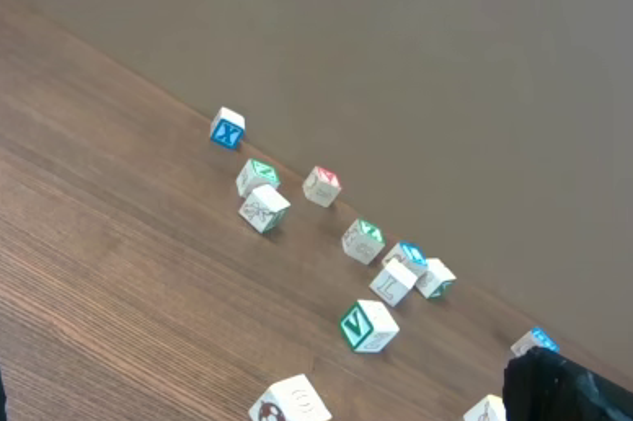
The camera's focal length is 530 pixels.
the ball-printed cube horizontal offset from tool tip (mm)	right 13
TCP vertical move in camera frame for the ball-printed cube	down
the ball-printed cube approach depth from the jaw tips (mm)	137
